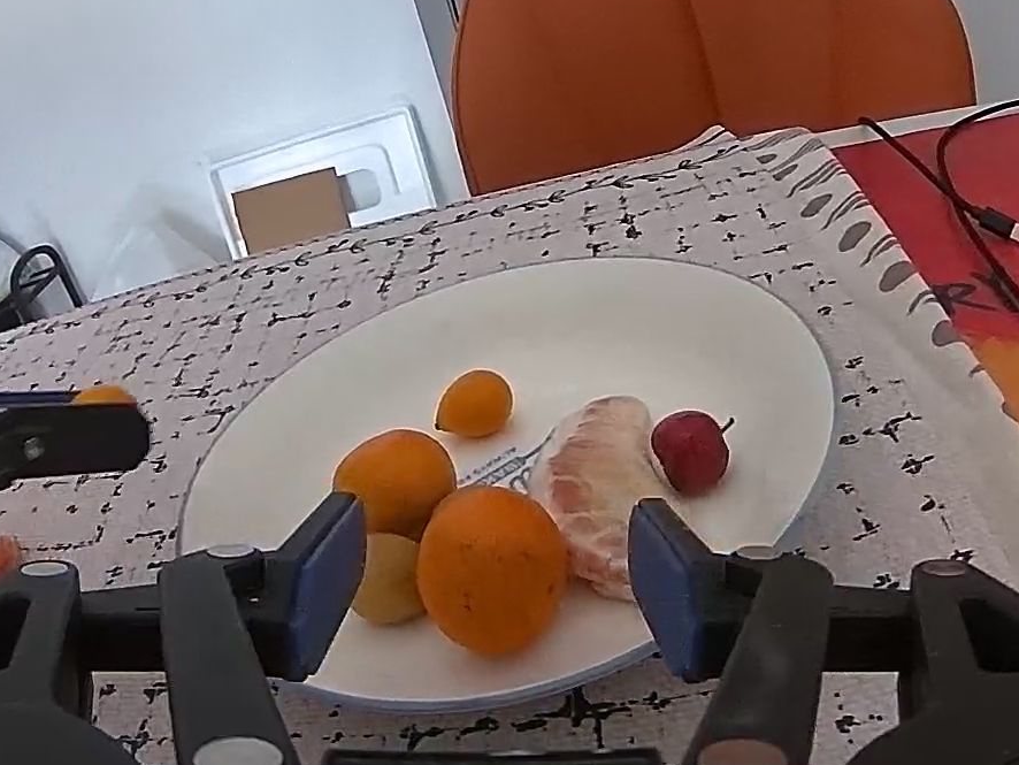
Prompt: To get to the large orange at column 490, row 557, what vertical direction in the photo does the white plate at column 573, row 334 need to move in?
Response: Down.

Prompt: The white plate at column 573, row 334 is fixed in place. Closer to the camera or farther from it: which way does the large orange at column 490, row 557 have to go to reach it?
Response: Farther.

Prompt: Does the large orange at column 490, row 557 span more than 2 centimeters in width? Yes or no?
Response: Yes.

